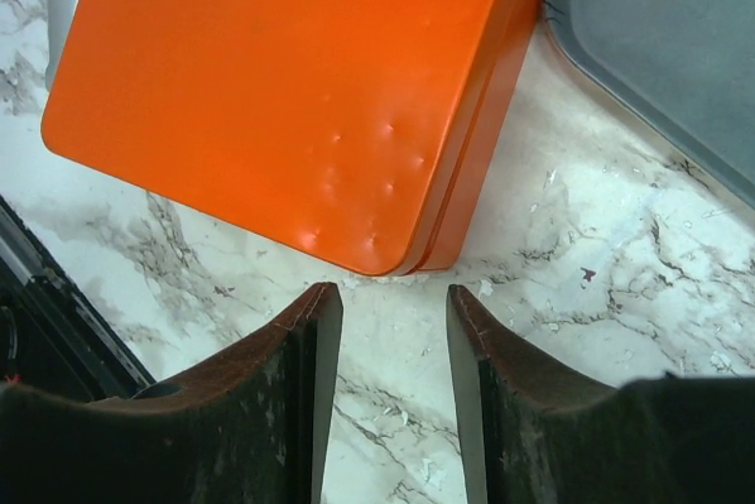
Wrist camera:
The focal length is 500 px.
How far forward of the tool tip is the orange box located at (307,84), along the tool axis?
8.4 centimetres
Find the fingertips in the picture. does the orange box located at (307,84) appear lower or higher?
higher
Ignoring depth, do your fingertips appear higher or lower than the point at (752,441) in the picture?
higher
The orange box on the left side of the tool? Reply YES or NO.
YES
